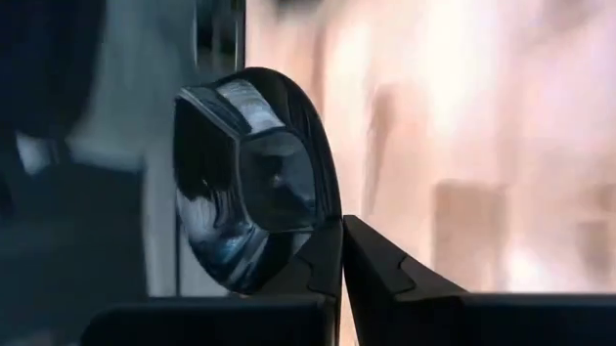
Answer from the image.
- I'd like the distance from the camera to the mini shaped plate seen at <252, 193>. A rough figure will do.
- 12cm
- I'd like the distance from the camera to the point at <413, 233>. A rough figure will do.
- 22cm
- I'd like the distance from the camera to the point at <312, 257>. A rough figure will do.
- 7cm
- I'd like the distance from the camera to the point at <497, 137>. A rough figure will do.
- 19cm
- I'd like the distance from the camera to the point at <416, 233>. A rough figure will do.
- 22cm
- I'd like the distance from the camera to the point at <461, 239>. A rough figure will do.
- 20cm
